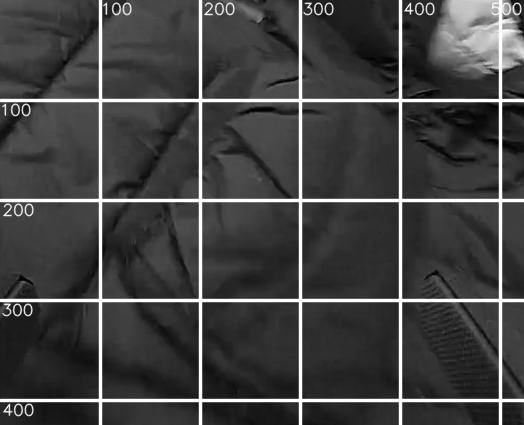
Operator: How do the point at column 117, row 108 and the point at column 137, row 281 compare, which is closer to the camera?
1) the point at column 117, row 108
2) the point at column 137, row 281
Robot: 2) the point at column 137, row 281
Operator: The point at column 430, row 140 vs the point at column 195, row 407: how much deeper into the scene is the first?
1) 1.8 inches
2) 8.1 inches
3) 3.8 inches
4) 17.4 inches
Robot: 3) 3.8 inches
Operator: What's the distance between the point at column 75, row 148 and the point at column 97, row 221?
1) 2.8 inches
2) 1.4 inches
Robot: 2) 1.4 inches
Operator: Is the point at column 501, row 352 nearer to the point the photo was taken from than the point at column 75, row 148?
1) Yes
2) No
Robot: 1) Yes
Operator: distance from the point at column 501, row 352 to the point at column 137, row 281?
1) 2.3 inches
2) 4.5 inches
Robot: 2) 4.5 inches
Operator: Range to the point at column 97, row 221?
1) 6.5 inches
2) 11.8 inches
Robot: 1) 6.5 inches
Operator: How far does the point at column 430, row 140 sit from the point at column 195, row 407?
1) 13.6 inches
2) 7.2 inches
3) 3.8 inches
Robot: 2) 7.2 inches
